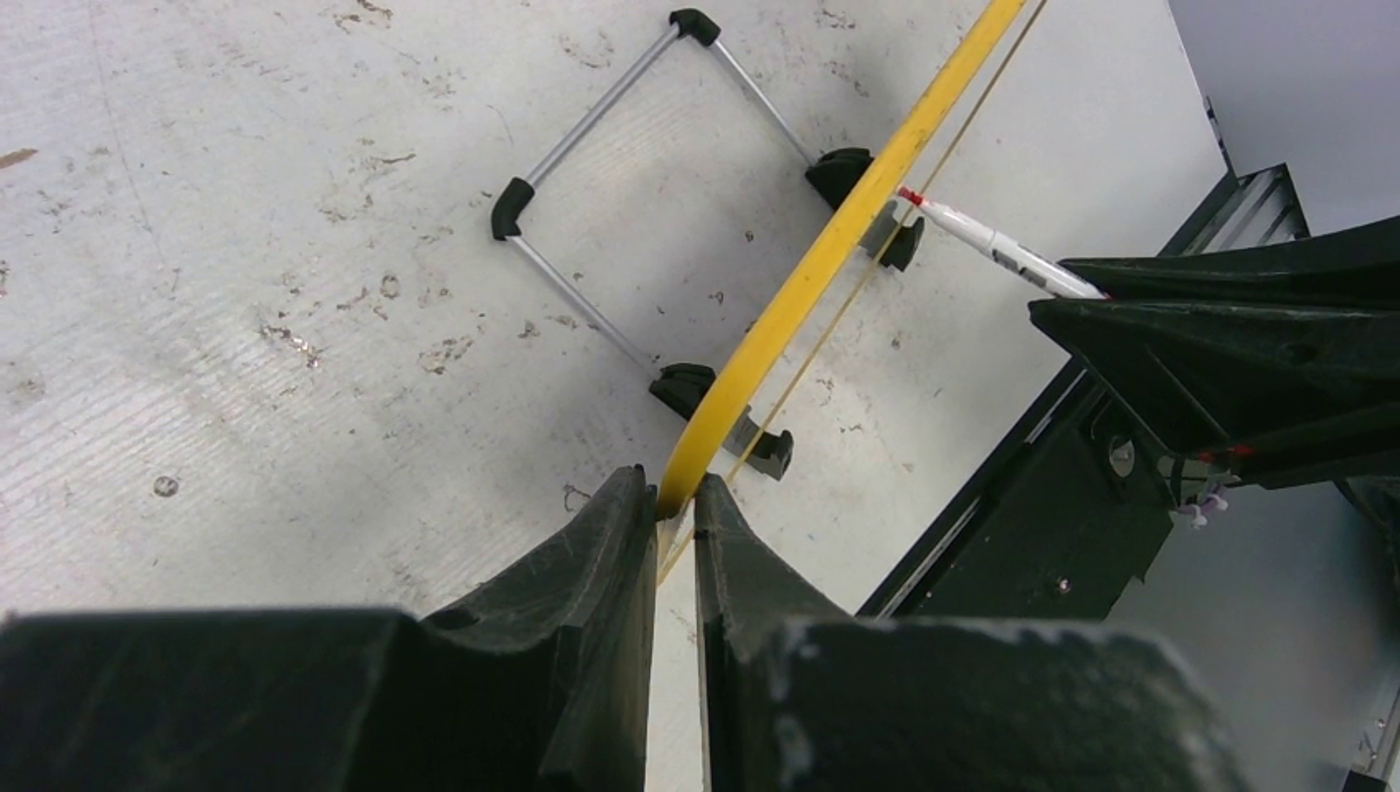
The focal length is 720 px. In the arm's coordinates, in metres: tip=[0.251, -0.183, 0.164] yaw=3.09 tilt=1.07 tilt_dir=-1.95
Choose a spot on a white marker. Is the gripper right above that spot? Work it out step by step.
White marker: at (1042, 273)
Going straight down, the gripper lands at: (484, 477)
Error right in the picture ≈ 0.171 m
Error up in the picture ≈ 0.079 m
Picture right, in the arm's axes = (cos(yaw), sin(yaw)) = (cos(3.09), sin(3.09)) = (-0.999, 0.052)
Picture up, in the arm's axes = (-sin(yaw), cos(yaw)) = (-0.052, -0.999)
Move = error right × picture right + error up × picture up = 0.171 × (-0.999, 0.052) + 0.079 × (-0.052, -0.999) = (-0.175, -0.070) m
Target = tip + move = (0.251, -0.183) + (-0.175, -0.070) = (0.076, -0.253) m
Length of the move = √((-0.175)² + (-0.070)²) = 0.188 m
Lined up (within 0.02 m)? 0.188 ≥ 0.02, so no
